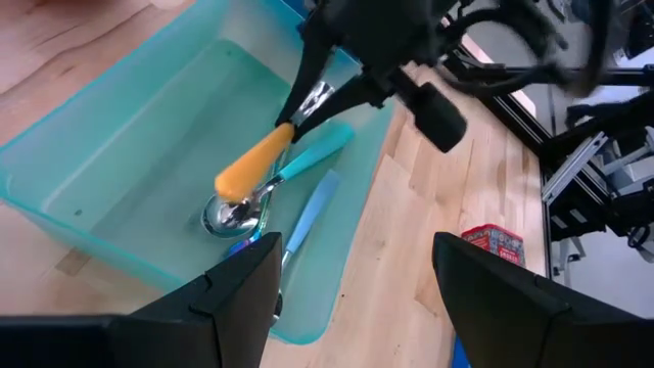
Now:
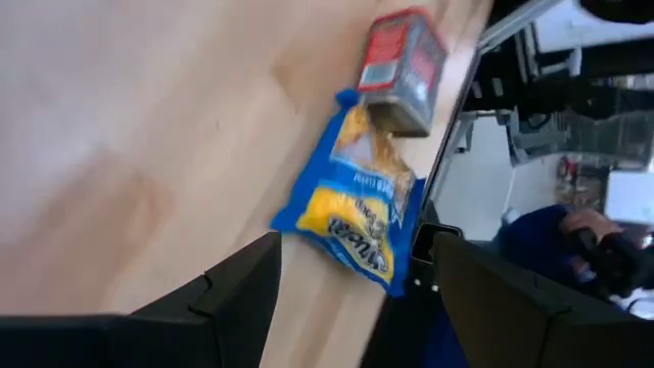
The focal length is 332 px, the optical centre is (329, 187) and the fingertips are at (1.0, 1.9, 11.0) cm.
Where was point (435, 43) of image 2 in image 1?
[511, 238]
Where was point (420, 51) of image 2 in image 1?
[502, 247]
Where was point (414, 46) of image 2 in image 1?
[497, 246]
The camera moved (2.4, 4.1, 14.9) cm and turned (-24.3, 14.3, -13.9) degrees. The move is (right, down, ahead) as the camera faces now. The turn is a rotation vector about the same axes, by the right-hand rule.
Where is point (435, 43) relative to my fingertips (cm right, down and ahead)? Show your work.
Match in image 1: (511, 238)
Lens distortion: small
Corrected for the turn = (511, 238) rotated by (24.3, -14.3, 13.9) degrees = (415, 127)
Shift in y = 127 - 43 = 84 px
Pixels from centre = 127 - 187 = -60 px
Depth = (focal length · move down - pixels from centre · move ahead) / shift = (332 · 4.1 - (-60) · 14.9) / 84 = (1361.2 - (-894)) / 84 = 2255.2 / 84 = 26.8 cm
Right of the camera = (x - centre x) · depth / focal length = (435 - 329) · 26.8 / 332 = 8.6 cm
Down from the camera = (y - centre y) · depth / focal length = (43 - 187) · 26.8 / 332 = -11.6 cm
Offset = (right, down, depth) - fingertips = (8.6, -11.6, 26.8) - (1.0, 1.9, 11.0) = (7.6, -13.5, 15.8) cm
Between the fingers? no
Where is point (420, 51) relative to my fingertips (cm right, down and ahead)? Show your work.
Match in image 1: (502, 247)
Lens distortion: small
Corrected for the turn = (502, 247) rotated by (24.3, -14.3, 13.9) degrees = (405, 133)
Shift in y = 133 - 51 = 82 px
Pixels from centre = 133 - 187 = -54 px
Depth = (focal length · move down - pixels from centre · move ahead) / shift = (332 · 4.1 - (-54) · 14.9) / 82 = (1361.2 - (-804.6)) / 82 = 2165.8 / 82 = 26.4 cm
Right of the camera = (x - centre x) · depth / focal length = (420 - 329) · 26.4 / 332 = 7.2 cm
Down from the camera = (y - centre y) · depth / focal length = (51 - 187) · 26.4 / 332 = -10.8 cm
Offset = (right, down, depth) - fingertips = (7.2, -10.8, 26.4) - (1.0, 1.9, 11.0) = (6.2, -12.7, 15.4) cm
Between the fingers? no
